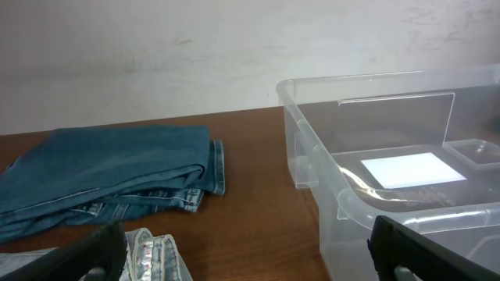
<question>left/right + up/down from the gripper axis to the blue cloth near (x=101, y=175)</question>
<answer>Left 19.7 cm, down 11.4 cm.</answer>
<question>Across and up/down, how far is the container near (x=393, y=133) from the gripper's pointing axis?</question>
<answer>Right 23.8 cm, down 10.2 cm.</answer>
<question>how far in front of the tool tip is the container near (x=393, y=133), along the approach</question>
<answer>Approx. 31.6 cm.</answer>
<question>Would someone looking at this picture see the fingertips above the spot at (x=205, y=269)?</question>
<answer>Yes.</answer>
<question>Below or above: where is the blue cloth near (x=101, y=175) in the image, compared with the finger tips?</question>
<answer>Above.</answer>
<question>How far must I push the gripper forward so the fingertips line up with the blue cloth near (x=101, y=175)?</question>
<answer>Approx. 20.7 cm.</answer>
